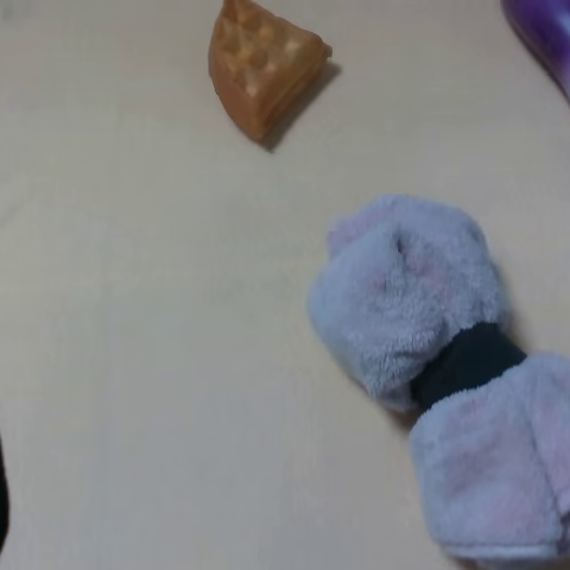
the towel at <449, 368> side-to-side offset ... Right: 7.6 cm
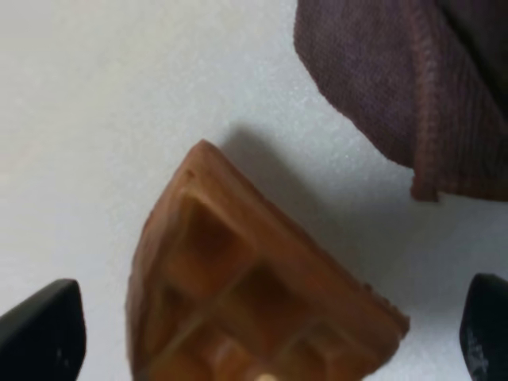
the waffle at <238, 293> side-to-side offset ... Left: 0.8 cm
